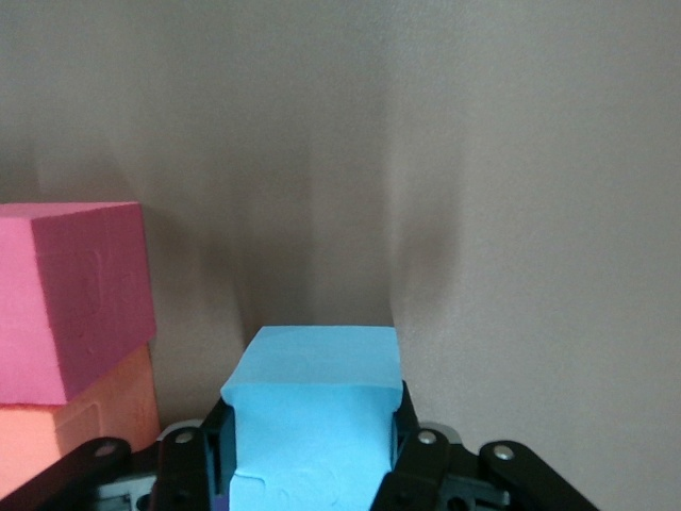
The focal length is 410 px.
Question: From where the camera is, is the spot at pixel x=592, y=482 the more distant one compared to the light blue matte foam cube at x=315, y=410? Reply YES or NO.
Answer: YES

Question: How far is the spot at pixel x=364, y=464 away from the light blue matte foam cube at x=315, y=410 (m)?
Answer: 0.025 meters

Question: Calculate the distance from the spot at pixel x=431, y=262 to the spot at pixel x=193, y=261. (in m)
Answer: 0.103 meters

Question: Estimate how far from the lens the spot at pixel x=193, y=261 is. (in m)
Answer: 0.180 meters

